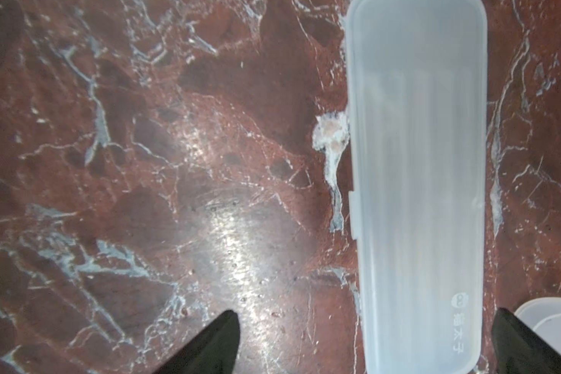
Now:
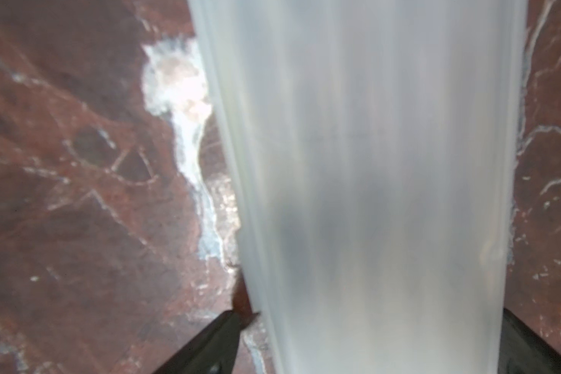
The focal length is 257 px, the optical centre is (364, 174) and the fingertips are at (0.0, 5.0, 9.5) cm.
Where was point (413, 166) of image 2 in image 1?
[436, 164]
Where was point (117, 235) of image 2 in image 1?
[285, 219]
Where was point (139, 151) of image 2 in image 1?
[305, 170]
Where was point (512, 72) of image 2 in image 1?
[481, 120]
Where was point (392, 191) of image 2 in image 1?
[426, 177]
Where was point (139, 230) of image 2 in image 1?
[298, 216]
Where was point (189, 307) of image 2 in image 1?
[319, 265]
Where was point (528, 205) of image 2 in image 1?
[507, 188]
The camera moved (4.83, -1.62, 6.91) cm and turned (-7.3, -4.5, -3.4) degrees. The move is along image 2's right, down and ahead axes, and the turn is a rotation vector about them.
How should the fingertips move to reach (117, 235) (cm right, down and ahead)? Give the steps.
Same point in image 1: (285, 219)
Lens distortion: small
Corrected for the turn = (285, 219) rotated by (7.3, 4.5, 3.4) degrees = (306, 181)
Parallax in x = 306 - 117 = 189 px
Pixels from centre = 306 - 364 = -58 px
Depth = (focal length * move right - pixels from centre * move ahead) / parallax = (257 * 4.83 - (-58) * 6.91) / 189 = (1241.31 - (-400.78)) / 189 = 1642.09 / 189 = 8.7 cm
Right of the camera: about -8.4 cm
Down from the camera: about 1.9 cm
Offset = (right, down, depth) - fingertips = (-8.4, 1.9, 8.7) - (0.0, 5.0, 9.5) = (-8.4, -3.1, -0.8) cm
If I closed now, would that point be between the fingertips? no
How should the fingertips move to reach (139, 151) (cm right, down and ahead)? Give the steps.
Same point in image 1: (305, 170)
Lens distortion: small
Corrected for the turn = (305, 170) rotated by (7.3, 4.5, 3.4) degrees = (327, 134)
Parallax in x = 327 - 139 = 188 px
Pixels from centre = 327 - 364 = -37 px
Depth = (focal length * move right - pixels from centre * move ahead) / parallax = (257 * 4.83 - (-37) * 6.91) / 188 = (1241.31 - (-255.67)) / 188 = 1496.98 / 188 = 8.0 cm
Right of the camera = (x - centre x) * depth / focal length = (139 - 364) * 8.0 / 257 = -7.0 cm
Down from the camera = (y - centre y) * depth / focal length = (151 - 174) * 8.0 / 257 = -0.7 cm
Offset = (right, down, depth) - fingertips = (-7.0, -0.7, 8.0) - (0.0, 5.0, 9.5) = (-7.0, -5.7, -1.5) cm
If I closed now, would that point be between the fingertips? no
